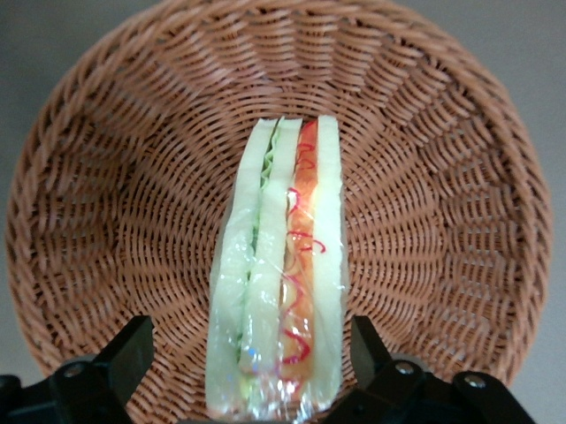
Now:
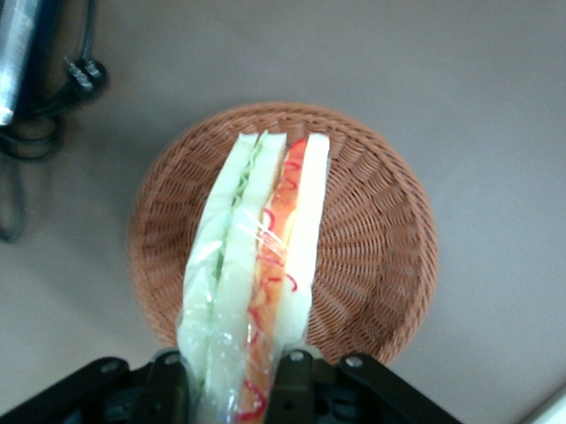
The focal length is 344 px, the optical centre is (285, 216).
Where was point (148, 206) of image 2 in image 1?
[60, 128]
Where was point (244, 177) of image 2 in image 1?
moved
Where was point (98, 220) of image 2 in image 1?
out of view
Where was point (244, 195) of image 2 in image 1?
moved
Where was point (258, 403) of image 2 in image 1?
moved
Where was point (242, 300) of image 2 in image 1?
moved
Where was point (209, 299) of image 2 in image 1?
moved
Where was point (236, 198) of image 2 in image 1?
moved
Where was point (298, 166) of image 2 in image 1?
moved
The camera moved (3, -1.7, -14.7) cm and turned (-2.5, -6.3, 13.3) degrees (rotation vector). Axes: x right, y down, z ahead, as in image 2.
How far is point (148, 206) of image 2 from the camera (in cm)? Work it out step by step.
Same point in image 1: (60, 128)
Lens distortion: small
Corrected for the turn = (60, 128) rotated by (2.5, 6.3, -13.3) degrees = (94, 165)
Disparity in x = 94 - 148 = -54 px
Pixels from centre = 94 - 285 = -191 px
Depth = (focal length * move right - pixels from centre * move ahead) / disparity = (344 * 3 - (-191) * (-14.7)) / (-54) = (1032 - 2807.7) / (-54) = -1775.7 / (-54) = 32.9 cm
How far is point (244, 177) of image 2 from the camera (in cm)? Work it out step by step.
Same point in image 1: it moved, so can't triangulate
Estimated depth: about 16.0 cm
